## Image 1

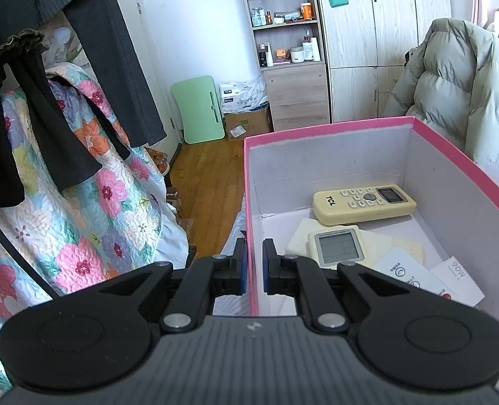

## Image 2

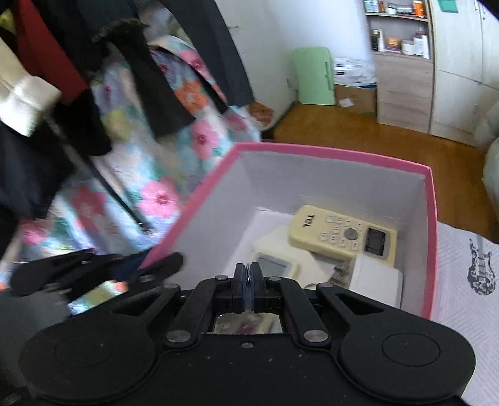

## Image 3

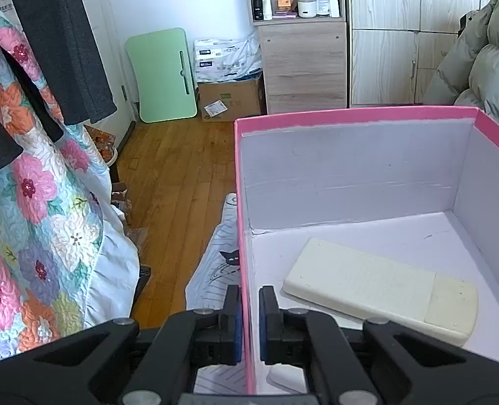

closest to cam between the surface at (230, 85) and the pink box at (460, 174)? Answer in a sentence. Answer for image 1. Comparing the surface at (230, 85) and the pink box at (460, 174), the smaller distance from the camera belongs to the pink box at (460, 174).
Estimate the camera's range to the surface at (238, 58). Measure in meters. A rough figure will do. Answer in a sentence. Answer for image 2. Along the camera's viewing axis, the surface at (238, 58) is 0.6 m out.
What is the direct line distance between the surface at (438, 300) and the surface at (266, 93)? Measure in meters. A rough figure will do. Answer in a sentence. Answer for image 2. A string stretched from the surface at (438, 300) to the surface at (266, 93) would measure 1.9 m.
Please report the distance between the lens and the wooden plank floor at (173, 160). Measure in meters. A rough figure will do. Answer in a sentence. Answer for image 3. The distance between the lens and the wooden plank floor at (173, 160) is 1.9 m.
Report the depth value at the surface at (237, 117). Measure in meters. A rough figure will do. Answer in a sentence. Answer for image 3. The z-distance from the camera to the surface at (237, 117) is 2.1 m.
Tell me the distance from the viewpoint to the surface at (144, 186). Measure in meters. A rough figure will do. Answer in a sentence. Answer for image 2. The range from the camera to the surface at (144, 186) is 0.7 m.
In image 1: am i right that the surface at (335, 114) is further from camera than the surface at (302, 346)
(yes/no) yes
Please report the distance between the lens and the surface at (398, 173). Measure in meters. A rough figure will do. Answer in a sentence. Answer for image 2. From the lens, the surface at (398, 173) is about 0.2 m away.
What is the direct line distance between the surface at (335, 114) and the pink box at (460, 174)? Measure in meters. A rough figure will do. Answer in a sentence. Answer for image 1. The distance of the surface at (335, 114) from the pink box at (460, 174) is about 1.8 m.
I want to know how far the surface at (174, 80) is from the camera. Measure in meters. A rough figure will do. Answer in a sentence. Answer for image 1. The distance between the camera and the surface at (174, 80) comes out to 2.0 m.
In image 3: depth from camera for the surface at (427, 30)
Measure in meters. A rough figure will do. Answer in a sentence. The surface at (427, 30) is at a depth of 1.6 m.
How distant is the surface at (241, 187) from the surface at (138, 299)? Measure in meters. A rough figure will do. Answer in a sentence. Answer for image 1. distance from the surface at (138, 299) to the surface at (241, 187) is roughly 1.6 m
